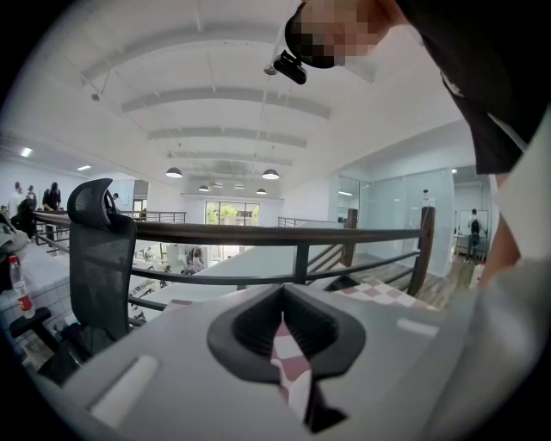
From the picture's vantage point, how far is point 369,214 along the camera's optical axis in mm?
3644

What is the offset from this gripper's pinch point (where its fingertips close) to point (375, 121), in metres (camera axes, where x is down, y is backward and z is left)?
(-1.715, -1.450, -1.635)

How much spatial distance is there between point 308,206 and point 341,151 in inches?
79.38

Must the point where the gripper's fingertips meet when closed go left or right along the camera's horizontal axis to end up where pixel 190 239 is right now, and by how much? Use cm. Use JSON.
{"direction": "left", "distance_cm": 33.5}

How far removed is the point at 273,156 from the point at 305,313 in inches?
208.14

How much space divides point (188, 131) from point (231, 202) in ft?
10.451

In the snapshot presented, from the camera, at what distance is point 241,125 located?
3.173 m

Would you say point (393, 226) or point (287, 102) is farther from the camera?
point (393, 226)

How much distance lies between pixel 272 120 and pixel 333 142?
5.542 ft

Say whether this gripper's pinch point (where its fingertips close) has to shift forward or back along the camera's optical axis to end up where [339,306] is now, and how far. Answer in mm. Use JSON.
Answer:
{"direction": "back", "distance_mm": 49}

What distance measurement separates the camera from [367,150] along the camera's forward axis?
6.177ft

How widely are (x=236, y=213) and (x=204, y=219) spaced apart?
1.445m

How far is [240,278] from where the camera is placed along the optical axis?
506mm

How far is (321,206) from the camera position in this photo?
3.562 meters

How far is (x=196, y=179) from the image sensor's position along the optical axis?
5.166 meters

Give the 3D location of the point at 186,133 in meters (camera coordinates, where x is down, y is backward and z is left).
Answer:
(-2.677, -3.043, 2.804)

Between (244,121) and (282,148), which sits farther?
(282,148)

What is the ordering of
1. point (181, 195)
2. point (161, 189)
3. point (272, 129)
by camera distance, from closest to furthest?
point (272, 129), point (161, 189), point (181, 195)

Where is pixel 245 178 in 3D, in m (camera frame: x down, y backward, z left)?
(-1.886, -5.622, 1.457)

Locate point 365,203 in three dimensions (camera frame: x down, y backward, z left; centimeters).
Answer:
(-53.3, -367.5, -278.2)

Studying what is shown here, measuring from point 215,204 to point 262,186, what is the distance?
87.10 inches

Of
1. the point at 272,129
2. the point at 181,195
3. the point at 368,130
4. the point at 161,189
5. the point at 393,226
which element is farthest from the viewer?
the point at 181,195

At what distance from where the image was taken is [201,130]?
3.151 metres

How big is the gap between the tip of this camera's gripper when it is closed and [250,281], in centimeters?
46.4

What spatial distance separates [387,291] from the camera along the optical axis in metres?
0.461

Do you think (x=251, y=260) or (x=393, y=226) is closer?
(x=251, y=260)

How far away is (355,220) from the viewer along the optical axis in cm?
224.2
